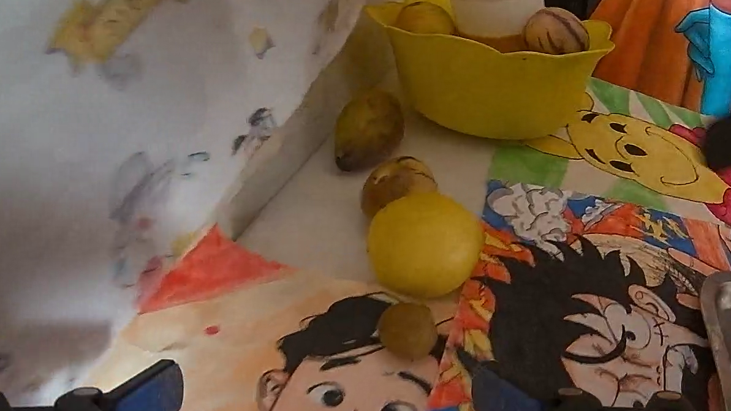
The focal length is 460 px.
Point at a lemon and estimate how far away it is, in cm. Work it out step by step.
Position in the image: (423, 239)
Edge pixels: (370, 226), (476, 261)
Apparent size = sqrt((476 - 370)**2 + (261 - 226)**2) = 112 px
Real size ~ 5.9 cm
Depth = focal length * real size / apparent size = 460 * 5.9 / 112 = 24.2 cm
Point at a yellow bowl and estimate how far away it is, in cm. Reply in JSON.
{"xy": [478, 90], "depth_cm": 31.0}
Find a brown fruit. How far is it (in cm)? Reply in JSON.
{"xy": [553, 32], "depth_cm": 26.3}
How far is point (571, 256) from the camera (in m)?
0.26
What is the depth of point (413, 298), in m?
0.24
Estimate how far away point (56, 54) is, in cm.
10.2
